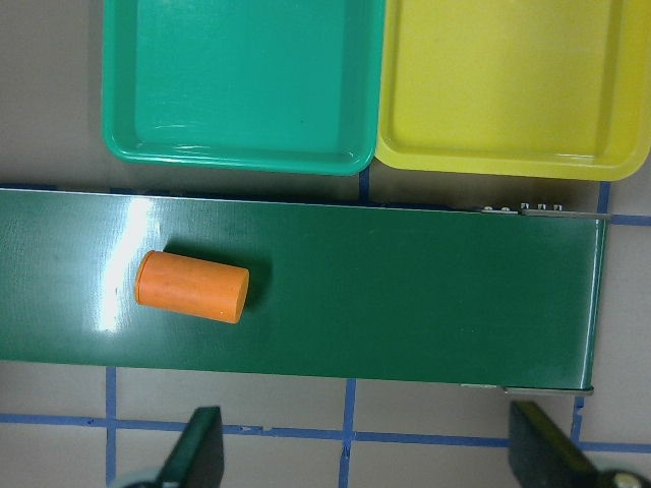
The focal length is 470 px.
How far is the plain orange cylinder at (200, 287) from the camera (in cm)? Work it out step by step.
Real size ~ 8.7 cm
Endpoints: (137, 275), (245, 297)
Size in pixels = sqrt((245 - 137)**2 + (297 - 275)**2) = 110 px
Distance from the camera = focal length * real size / size in pixels = 470 * 8.7 / 110 = 37.2 cm
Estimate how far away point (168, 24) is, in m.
0.443
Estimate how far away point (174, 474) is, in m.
0.110
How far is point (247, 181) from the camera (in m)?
0.463
